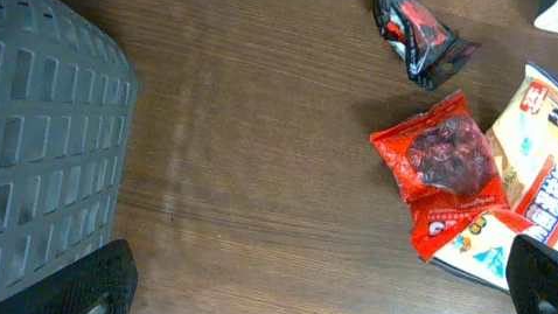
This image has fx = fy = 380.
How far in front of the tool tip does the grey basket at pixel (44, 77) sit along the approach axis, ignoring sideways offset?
5.4 in in the pointing direction.
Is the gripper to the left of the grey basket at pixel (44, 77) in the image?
No.
